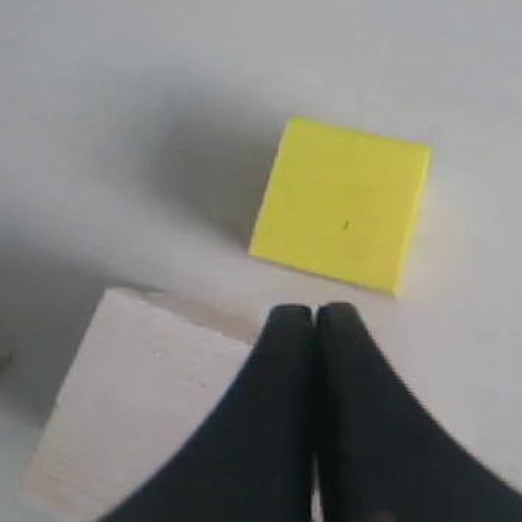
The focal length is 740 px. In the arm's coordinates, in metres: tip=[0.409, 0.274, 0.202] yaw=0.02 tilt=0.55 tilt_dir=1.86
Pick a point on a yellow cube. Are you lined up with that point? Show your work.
Yellow cube: at (339, 209)
Spot straight below the gripper: (376, 312)
Error right in the image ≈ -0.012 m
Error up in the image ≈ 0.041 m
Image right, in the arm's axes = (cos(yaw), sin(yaw)) = (cos(0.02), sin(0.02)) = (1.000, 0.020)
Image up, in the arm's axes = (-sin(yaw), cos(yaw)) = (-0.020, 1.000)
Move = error right × image right + error up × image up = -0.012 × (1.000, 0.020) + 0.041 × (-0.020, 1.000) = (-0.013, 0.041) m
Goal = tip + move = (0.409, 0.274) + (-0.013, 0.041) = (0.396, 0.315) m
Length of the move = √((-0.013)² + 0.041²) = 0.043 m
Lined up (within 0.02 m)? 0.043 ≥ 0.02, so no
